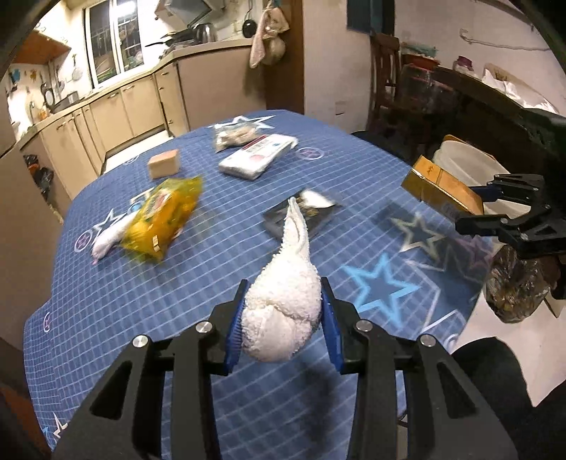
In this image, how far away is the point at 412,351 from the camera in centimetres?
6.5

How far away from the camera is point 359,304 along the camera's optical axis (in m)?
0.164

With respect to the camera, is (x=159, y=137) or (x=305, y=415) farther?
(x=159, y=137)

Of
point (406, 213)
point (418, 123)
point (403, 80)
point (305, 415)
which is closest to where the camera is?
point (305, 415)

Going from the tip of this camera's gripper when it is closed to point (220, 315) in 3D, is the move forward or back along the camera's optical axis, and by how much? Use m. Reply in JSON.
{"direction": "back", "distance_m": 0.045}

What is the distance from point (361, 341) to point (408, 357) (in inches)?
0.82

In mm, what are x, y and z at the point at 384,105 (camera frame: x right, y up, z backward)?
(704, 911, -1220)

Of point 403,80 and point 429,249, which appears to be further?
point 403,80

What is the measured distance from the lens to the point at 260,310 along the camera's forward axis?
88mm

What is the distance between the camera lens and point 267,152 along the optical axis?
30.3cm

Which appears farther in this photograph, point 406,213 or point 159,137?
point 159,137

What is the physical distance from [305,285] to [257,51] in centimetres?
117.4

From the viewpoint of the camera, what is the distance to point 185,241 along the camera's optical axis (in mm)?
212

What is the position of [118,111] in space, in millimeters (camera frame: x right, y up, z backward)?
(-1826, 1338, -1547)

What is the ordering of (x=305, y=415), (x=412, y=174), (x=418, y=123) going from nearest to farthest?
(x=305, y=415)
(x=412, y=174)
(x=418, y=123)

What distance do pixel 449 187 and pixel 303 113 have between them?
3.651 ft

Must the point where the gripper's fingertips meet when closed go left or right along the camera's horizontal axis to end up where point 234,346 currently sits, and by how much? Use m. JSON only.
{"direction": "left", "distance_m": 0.020}

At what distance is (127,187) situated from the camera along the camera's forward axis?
0.297m

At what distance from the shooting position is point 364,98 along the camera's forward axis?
50.15 inches

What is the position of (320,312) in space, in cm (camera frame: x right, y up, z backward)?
(1.7, -3.8, -10.1)

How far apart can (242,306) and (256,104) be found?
1365 millimetres

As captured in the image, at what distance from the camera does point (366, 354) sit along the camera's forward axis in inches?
2.51

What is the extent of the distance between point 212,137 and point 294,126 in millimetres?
173

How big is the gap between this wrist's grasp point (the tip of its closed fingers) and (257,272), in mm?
61

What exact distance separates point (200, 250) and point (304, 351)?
0.135 m

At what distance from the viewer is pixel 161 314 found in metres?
0.157

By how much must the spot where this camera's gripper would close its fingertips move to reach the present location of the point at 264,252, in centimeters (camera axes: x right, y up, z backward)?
(-1.9, 1.8, -7.1)
